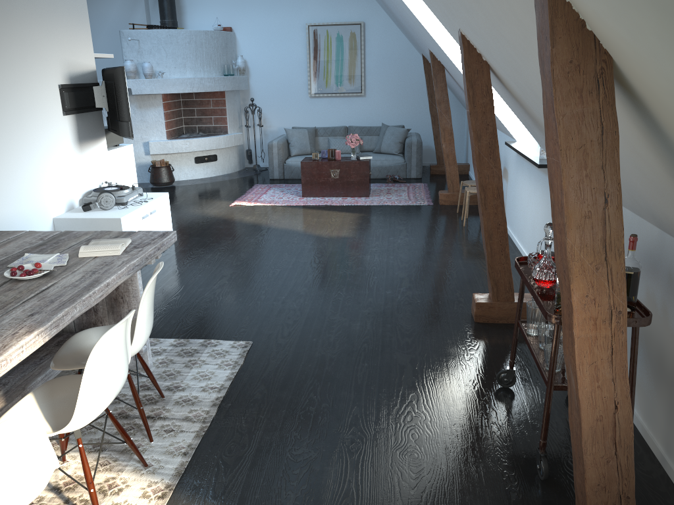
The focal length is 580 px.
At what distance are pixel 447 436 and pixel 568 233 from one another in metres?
1.46

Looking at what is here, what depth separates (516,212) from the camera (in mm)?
5648

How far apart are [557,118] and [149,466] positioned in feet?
7.11

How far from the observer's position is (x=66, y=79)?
203 inches

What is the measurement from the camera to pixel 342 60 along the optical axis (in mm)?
9893

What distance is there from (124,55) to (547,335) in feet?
27.2

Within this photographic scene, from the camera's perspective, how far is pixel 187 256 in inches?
217

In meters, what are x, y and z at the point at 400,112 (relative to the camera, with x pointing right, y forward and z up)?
(1.10, 10.08, 2.42)

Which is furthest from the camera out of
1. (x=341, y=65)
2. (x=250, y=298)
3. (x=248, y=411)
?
(x=341, y=65)

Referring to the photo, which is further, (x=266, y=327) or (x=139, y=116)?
(x=139, y=116)

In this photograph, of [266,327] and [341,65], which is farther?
[341,65]

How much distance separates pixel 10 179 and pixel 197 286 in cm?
160

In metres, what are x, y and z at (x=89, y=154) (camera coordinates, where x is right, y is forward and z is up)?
(-2.35, 5.55, 0.93)

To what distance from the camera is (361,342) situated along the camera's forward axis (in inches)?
145

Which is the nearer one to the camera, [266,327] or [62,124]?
[266,327]

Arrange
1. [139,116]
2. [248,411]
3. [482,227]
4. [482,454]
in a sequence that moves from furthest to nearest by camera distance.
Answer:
[139,116]
[482,227]
[248,411]
[482,454]

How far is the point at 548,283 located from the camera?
2525 millimetres

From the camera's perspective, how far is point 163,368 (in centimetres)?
341

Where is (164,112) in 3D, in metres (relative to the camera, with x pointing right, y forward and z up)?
(-2.71, 9.15, 2.19)

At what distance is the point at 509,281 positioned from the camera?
3.83 metres

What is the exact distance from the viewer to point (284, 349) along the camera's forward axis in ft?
11.9

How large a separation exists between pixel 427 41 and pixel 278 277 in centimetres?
320

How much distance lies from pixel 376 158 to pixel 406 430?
22.3 feet
